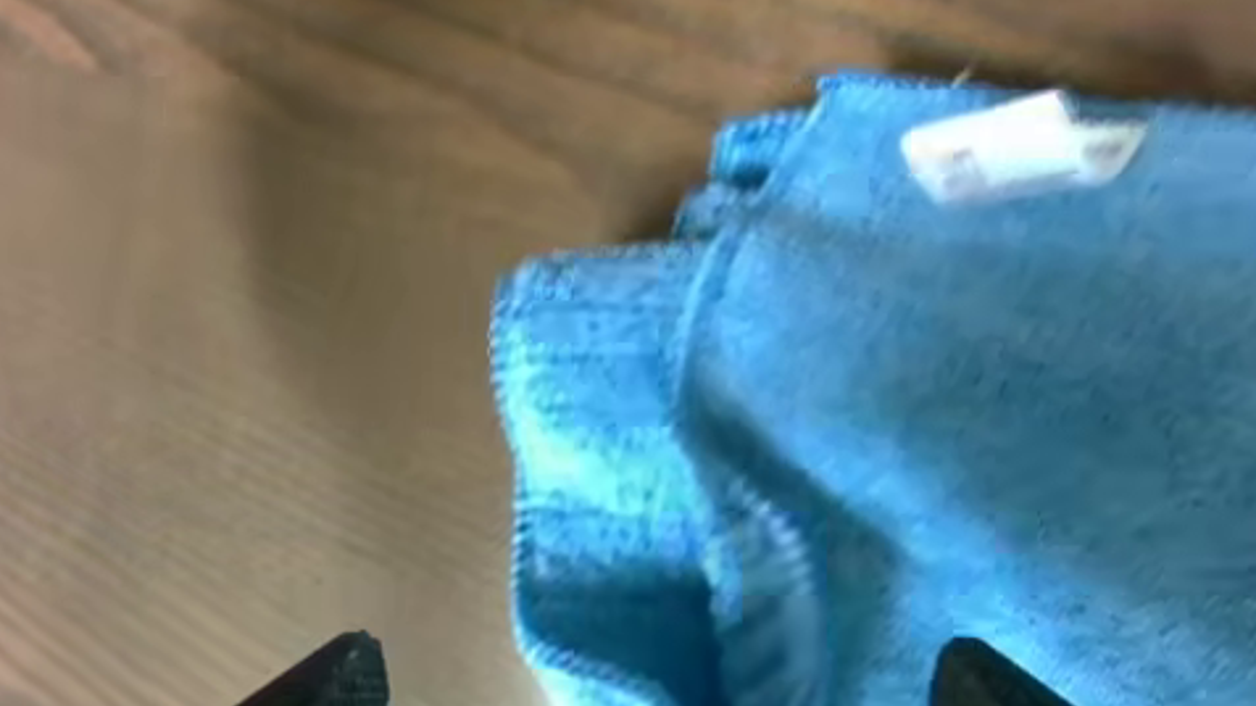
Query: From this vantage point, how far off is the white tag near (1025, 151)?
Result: 5 inches.
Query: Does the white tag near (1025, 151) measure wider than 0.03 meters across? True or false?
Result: False.
